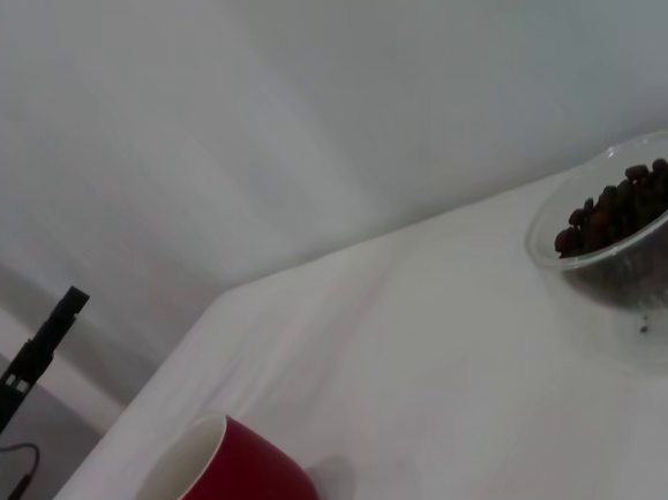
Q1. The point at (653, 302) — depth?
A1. Depth: 0.298m.

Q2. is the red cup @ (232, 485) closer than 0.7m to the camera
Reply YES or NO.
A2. YES

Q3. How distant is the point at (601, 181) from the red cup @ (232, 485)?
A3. ~0.248m

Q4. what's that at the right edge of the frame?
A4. It's a clear, round-rimmed container with dark brown bean-like pieces in it.

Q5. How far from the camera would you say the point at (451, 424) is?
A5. The depth is 0.395m.

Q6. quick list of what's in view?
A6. Red cup, clear container of dark brown pieces, white surface, pale wall, black device part, cable

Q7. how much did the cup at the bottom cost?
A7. Can't tell its price from the photo.

